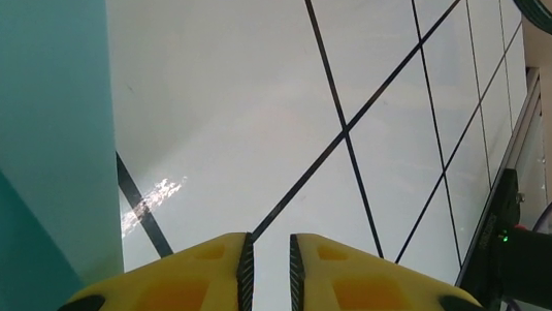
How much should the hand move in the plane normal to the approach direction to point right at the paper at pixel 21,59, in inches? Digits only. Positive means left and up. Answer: (2.2, 1.6)
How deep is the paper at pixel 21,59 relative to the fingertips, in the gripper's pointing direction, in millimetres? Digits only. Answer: 16
